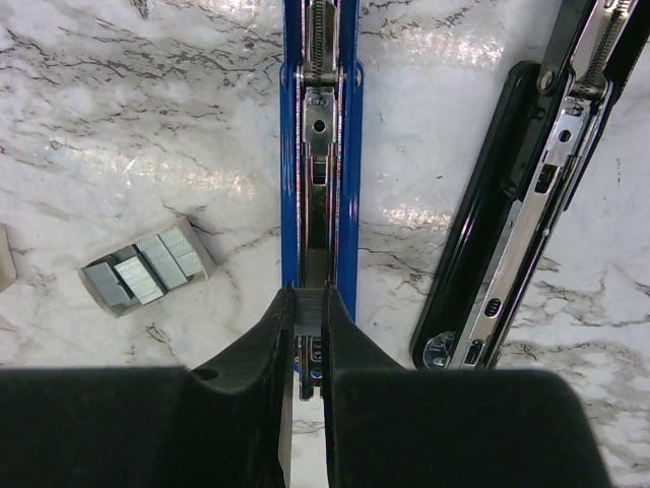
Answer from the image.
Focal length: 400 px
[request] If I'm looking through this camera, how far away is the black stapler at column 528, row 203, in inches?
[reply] About 5.8 in.
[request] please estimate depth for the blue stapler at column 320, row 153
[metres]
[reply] About 0.139 m.
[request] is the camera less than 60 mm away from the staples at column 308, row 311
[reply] No.
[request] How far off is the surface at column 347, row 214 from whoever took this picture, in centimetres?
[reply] About 15.4 cm.
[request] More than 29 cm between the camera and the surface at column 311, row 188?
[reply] No.
